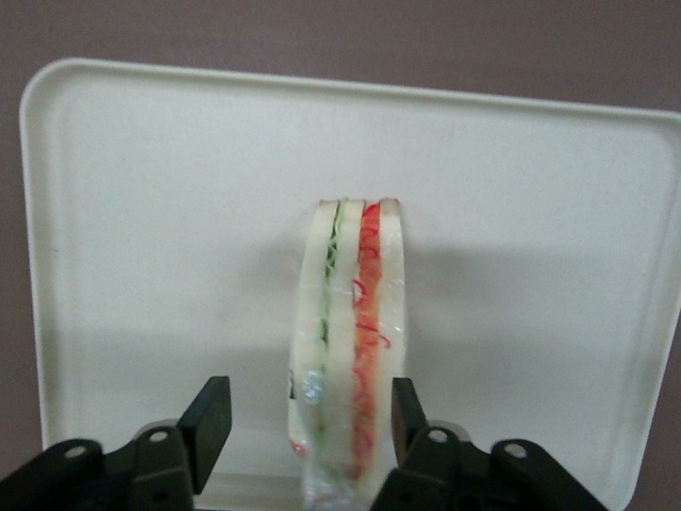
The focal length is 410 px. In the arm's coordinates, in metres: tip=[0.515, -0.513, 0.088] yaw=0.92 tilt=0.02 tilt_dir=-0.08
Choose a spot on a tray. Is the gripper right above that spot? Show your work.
Tray: at (160, 214)
Spot straight below the gripper: (313, 386)
Gap right in the picture: about -0.092 m
Gap up in the picture: about 0.066 m
Picture right, in the arm's axes = (cos(yaw), sin(yaw)) = (cos(0.92), sin(0.92)) = (0.606, 0.796)
Picture up, in the arm's axes = (-sin(yaw), cos(yaw)) = (-0.796, 0.606)
Move = gap right * picture right + gap up * picture up = -0.092 * (0.606, 0.796) + 0.066 * (-0.796, 0.606) = (-0.108, -0.033) m
Target = tip + move = (0.515, -0.513) + (-0.108, -0.033) = (0.407, -0.546) m
Length of the move = sqrt((-0.108)^2 + (-0.033)^2) = 0.113 m
Lined up (within 0.02 m)? 0.113 >= 0.02, so no
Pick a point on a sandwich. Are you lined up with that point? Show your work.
Sandwich: at (350, 319)
Spot straight below the gripper: (313, 386)
Gap right in the picture: about 0.016 m
Gap up in the picture: about 0.024 m
Picture right, in the arm's axes = (cos(yaw), sin(yaw)) = (cos(0.92), sin(0.92)) = (0.606, 0.796)
Picture up, in the arm's axes = (-sin(yaw), cos(yaw)) = (-0.796, 0.606)
Move = gap right * picture right + gap up * picture up = 0.016 * (0.606, 0.796) + 0.024 * (-0.796, 0.606) = (-0.009, 0.027) m
Target = tip + move = (0.515, -0.513) + (-0.009, 0.027) = (0.506, -0.486) m
Length of the move = sqrt((-0.009)^2 + 0.027^2) = 0.028 m
Lined up (within 0.02 m)? 0.028 >= 0.02, so no
